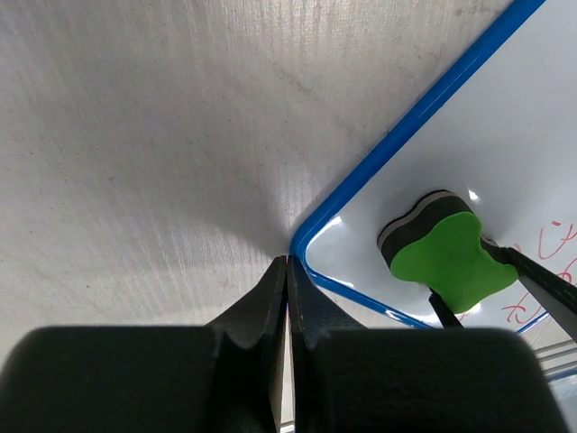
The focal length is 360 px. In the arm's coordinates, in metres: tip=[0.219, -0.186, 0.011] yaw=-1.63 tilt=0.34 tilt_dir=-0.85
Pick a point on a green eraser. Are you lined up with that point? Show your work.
Green eraser: at (434, 247)
Where the gripper would land: (274, 257)
Gap right in the picture ≈ 0.064 m
Gap up in the picture ≈ 0.008 m
Picture right, in the arm's axes = (cos(yaw), sin(yaw)) = (cos(-1.63), sin(-1.63)) = (-0.059, -0.998)
Picture up, in the arm's axes = (-sin(yaw), cos(yaw)) = (0.998, -0.059)
Move = gap right * picture right + gap up * picture up = 0.064 * (-0.059, -0.998) + 0.008 * (0.998, -0.059) = (0.004, -0.064) m
Goal = tip + move = (0.219, -0.186) + (0.004, -0.064) = (0.223, -0.250) m
Length of the move = sqrt(0.004^2 + (-0.064)^2) = 0.064 m
Lined up (within 0.02 m)? 0.064 >= 0.02, so no
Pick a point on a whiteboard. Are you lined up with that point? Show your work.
Whiteboard: at (498, 146)
Where the gripper would land: (274, 257)
Gap right in the picture ≈ 0.092 m
Gap up in the picture ≈ 0.042 m
Picture right, in the arm's axes = (cos(yaw), sin(yaw)) = (cos(-1.63), sin(-1.63)) = (-0.059, -0.998)
Picture up, in the arm's axes = (-sin(yaw), cos(yaw)) = (0.998, -0.059)
Move = gap right * picture right + gap up * picture up = 0.092 * (-0.059, -0.998) + 0.042 * (0.998, -0.059) = (0.036, -0.094) m
Goal = tip + move = (0.219, -0.186) + (0.036, -0.094) = (0.255, -0.280) m
Length of the move = sqrt(0.036^2 + (-0.094)^2) = 0.101 m
Lined up (within 0.02 m)? 0.101 >= 0.02, so no
